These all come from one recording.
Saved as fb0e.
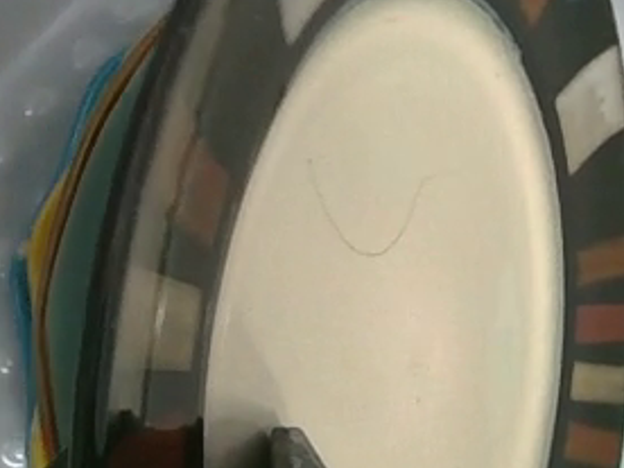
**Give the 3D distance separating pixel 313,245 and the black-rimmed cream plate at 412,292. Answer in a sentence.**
The estimated distance from the black-rimmed cream plate at 412,292 to pixel 313,245 is 3.6 centimeters.

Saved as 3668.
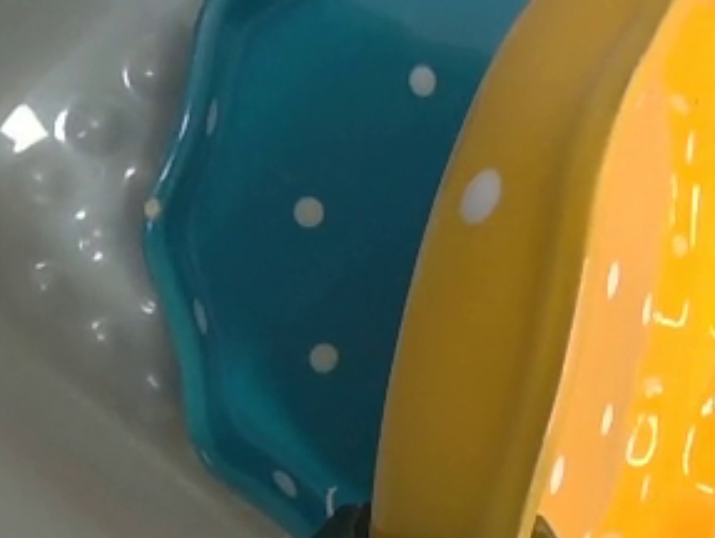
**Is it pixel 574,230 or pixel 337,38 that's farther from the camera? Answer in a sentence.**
Of pixel 574,230 and pixel 337,38, the more distant from the viewpoint is pixel 337,38.

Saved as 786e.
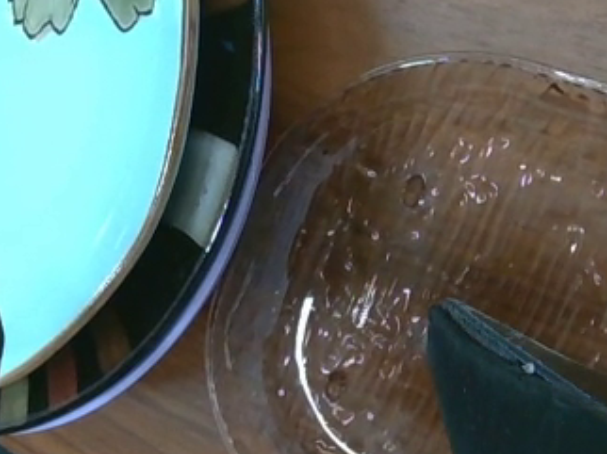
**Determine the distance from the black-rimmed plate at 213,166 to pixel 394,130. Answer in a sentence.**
Taking depth into account, the black-rimmed plate at 213,166 and pixel 394,130 are 6.3 centimeters apart.

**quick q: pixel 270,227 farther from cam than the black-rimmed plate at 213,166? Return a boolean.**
true

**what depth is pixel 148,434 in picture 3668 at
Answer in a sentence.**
Pixel 148,434 in picture 3668 has a depth from the camera of 24.5 centimeters.

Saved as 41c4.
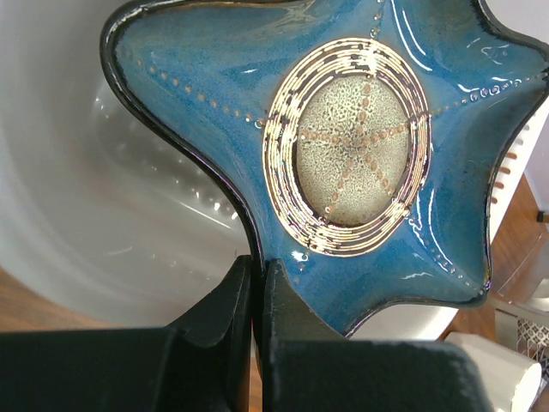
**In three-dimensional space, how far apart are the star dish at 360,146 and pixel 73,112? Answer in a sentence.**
Measured in 3D, the distance from the star dish at 360,146 to pixel 73,112 is 17.8 centimeters.

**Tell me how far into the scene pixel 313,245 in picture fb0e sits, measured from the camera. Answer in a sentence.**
Pixel 313,245 in picture fb0e has a depth from the camera of 14.4 centimeters.

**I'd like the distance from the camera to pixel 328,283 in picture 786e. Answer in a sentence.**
The camera is separated from pixel 328,283 in picture 786e by 22.4 centimeters.

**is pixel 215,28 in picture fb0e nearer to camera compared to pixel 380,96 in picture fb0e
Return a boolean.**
true

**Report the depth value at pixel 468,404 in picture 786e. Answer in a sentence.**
Pixel 468,404 in picture 786e sits 13.1 centimeters from the camera.

